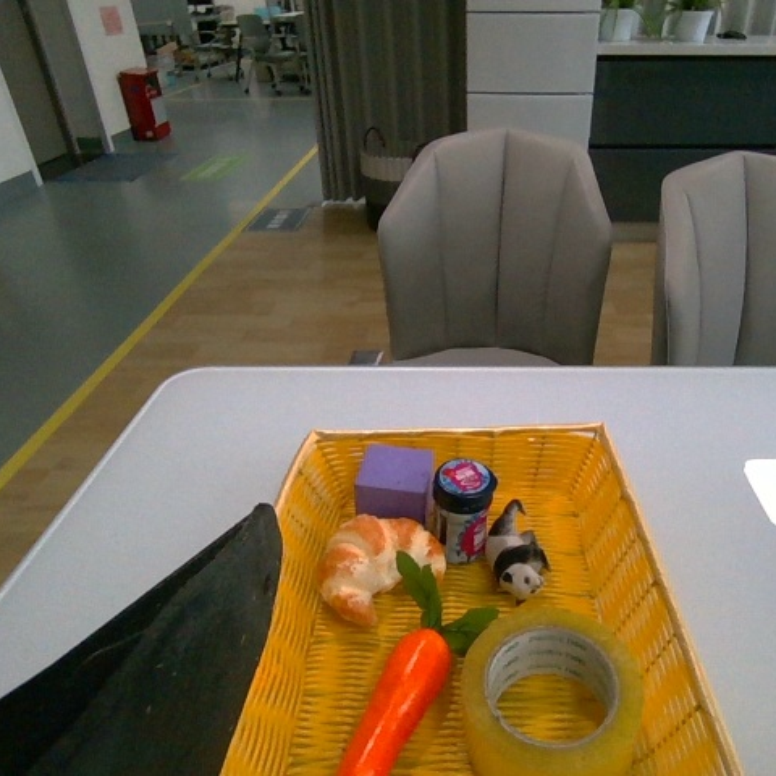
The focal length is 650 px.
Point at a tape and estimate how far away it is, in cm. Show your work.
Position in the image: (542, 639)
Opposite edges: (461, 690), (642, 690)
Span in pixels = 642 - 461 = 181 px
Physical span ≈ 10.8 cm
Depth = focal length * physical span / span in pixels = 650 * 10.8 / 181 = 38.8 cm
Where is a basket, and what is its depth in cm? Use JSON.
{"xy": [319, 666], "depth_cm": 45.2}
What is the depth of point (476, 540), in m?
0.521
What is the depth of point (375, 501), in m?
0.529
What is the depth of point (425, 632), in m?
0.438
